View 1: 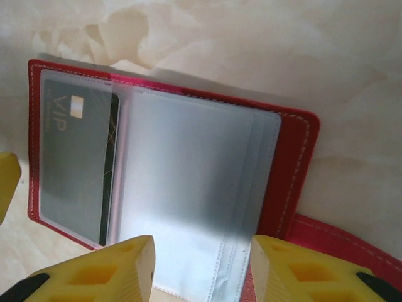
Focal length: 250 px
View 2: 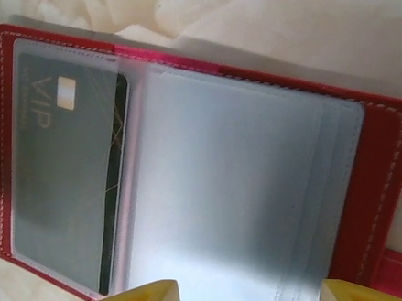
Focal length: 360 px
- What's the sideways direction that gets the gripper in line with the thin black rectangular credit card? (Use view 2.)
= left
